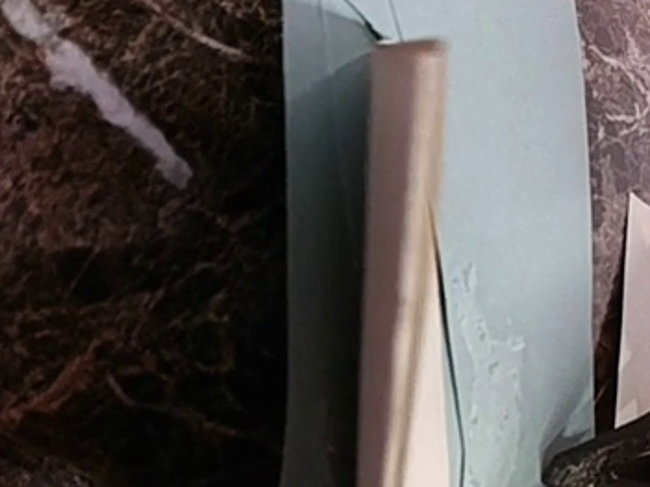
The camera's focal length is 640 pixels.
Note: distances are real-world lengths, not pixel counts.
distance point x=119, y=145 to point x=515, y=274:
0.11 meters
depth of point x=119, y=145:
0.09 meters
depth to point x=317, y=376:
0.12 meters
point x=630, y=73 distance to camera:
0.22 meters
